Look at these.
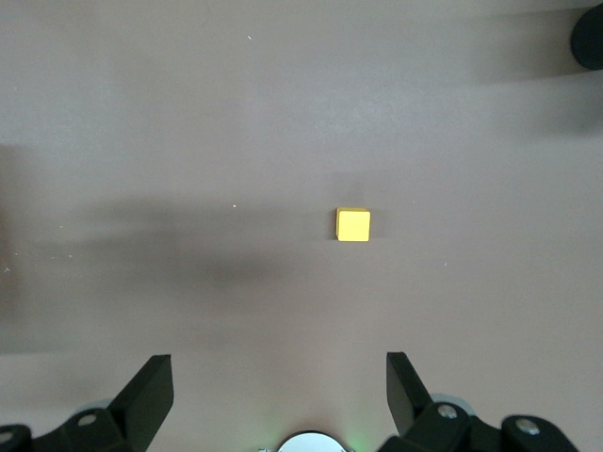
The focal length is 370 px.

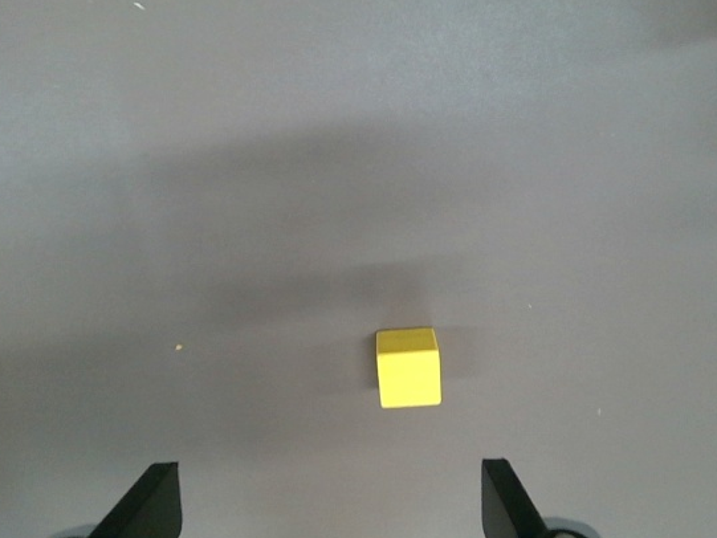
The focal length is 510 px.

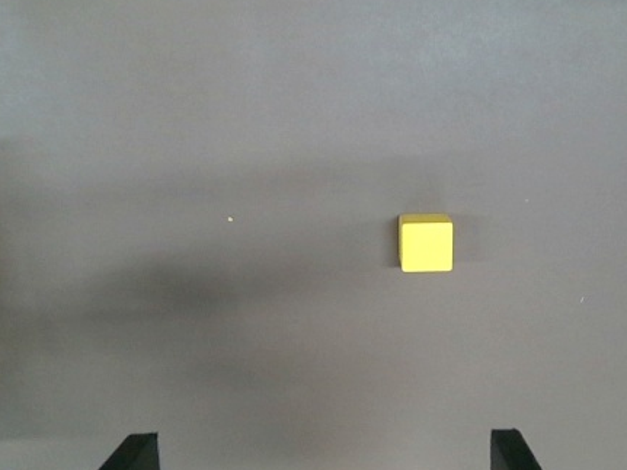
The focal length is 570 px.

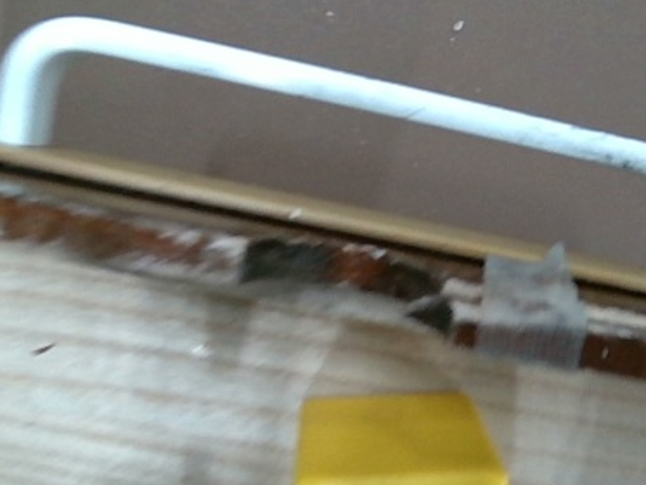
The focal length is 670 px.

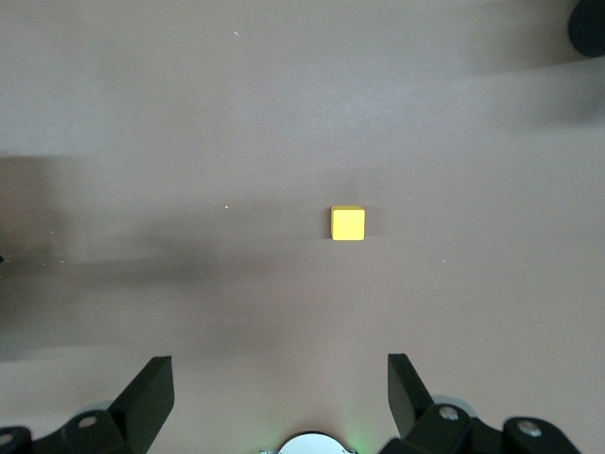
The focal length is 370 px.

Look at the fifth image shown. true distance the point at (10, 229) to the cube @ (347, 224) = 58.7cm
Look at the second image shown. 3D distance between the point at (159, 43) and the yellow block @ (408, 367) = 31.1cm
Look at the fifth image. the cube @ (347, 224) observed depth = 58.3cm
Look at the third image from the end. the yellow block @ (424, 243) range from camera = 54.5cm
